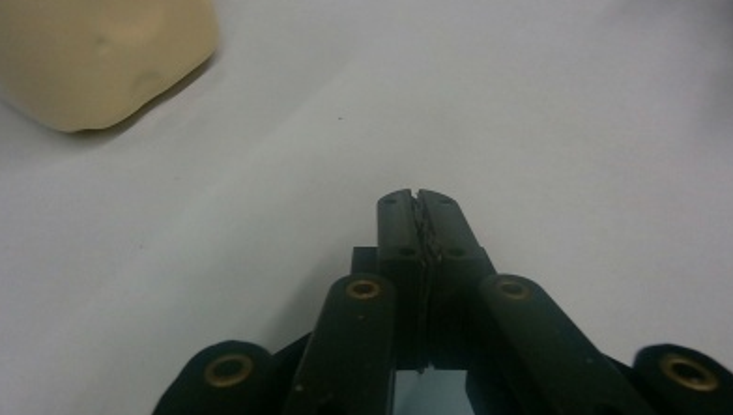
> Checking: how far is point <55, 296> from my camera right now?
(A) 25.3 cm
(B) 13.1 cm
B
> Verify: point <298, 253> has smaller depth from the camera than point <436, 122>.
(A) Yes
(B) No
A
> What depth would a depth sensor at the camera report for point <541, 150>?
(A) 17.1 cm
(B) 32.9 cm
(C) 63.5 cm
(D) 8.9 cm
A
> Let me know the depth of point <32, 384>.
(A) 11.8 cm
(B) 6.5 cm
A
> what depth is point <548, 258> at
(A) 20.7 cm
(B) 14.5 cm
B
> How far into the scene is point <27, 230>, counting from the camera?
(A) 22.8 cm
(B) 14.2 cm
B
